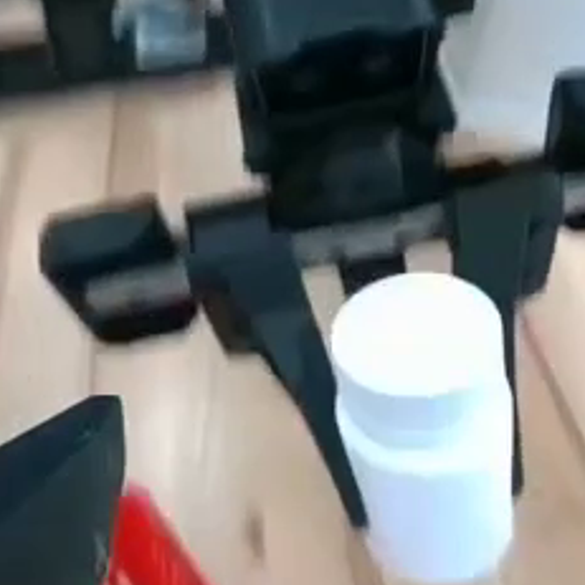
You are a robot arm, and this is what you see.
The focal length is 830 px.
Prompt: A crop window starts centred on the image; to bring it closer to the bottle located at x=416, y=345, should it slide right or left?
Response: Right

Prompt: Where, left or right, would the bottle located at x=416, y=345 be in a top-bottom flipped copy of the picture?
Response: Right

